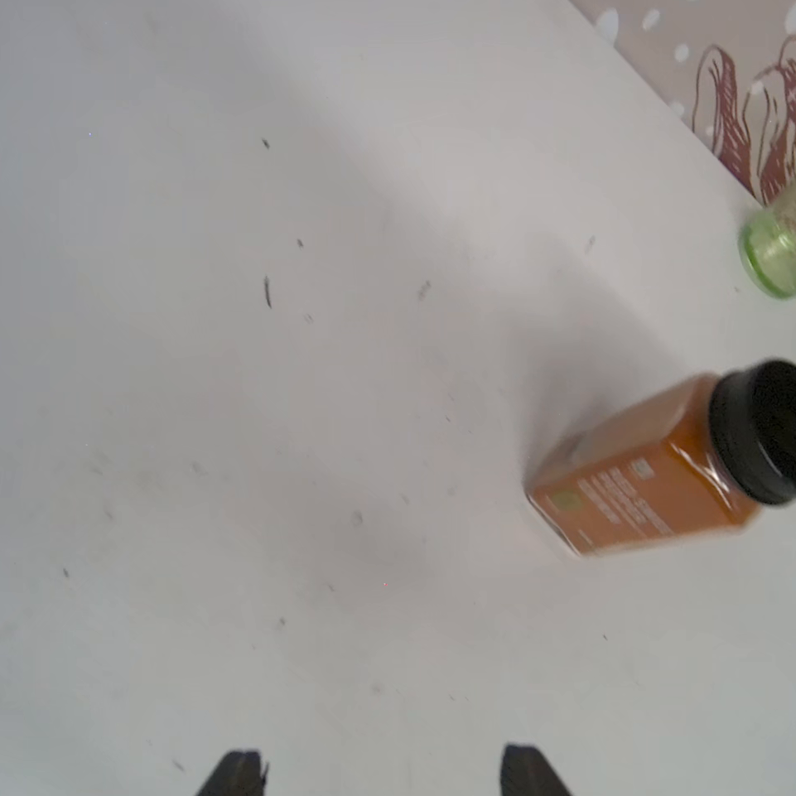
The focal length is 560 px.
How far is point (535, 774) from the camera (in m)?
0.083
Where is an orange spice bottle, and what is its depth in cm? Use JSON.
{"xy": [728, 446], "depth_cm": 17.2}
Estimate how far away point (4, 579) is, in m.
0.178
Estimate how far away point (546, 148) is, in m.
0.326
